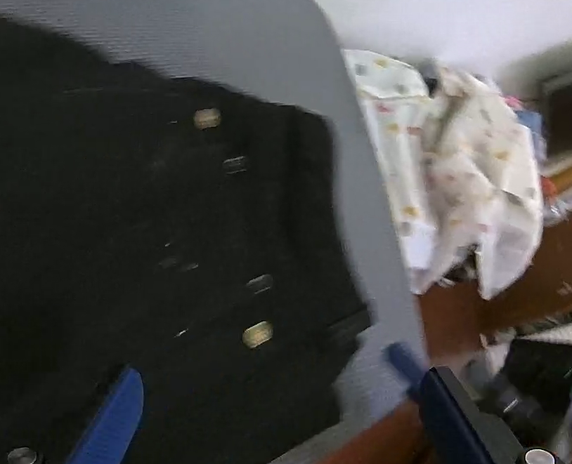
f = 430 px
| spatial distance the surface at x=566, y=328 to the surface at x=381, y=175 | 152.4in. |
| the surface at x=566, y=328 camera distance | 133.6in. |
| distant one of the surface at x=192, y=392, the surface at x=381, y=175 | The surface at x=381, y=175. |
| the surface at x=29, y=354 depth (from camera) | 5.7in. |
